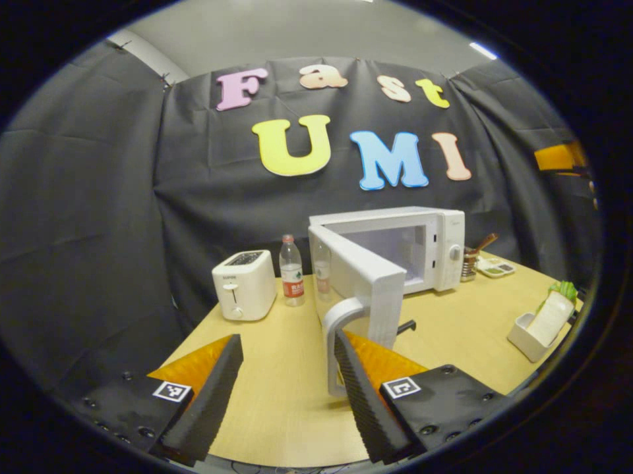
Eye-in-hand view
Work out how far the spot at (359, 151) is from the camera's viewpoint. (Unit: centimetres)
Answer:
85.6 centimetres
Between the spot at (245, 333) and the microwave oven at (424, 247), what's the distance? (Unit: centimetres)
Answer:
54.6 centimetres
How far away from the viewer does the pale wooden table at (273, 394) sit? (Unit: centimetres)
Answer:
25.7 centimetres
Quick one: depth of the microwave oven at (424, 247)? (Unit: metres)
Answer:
0.538 metres
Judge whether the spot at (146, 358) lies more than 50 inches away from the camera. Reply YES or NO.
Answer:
NO
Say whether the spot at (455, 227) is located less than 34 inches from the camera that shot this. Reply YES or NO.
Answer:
YES
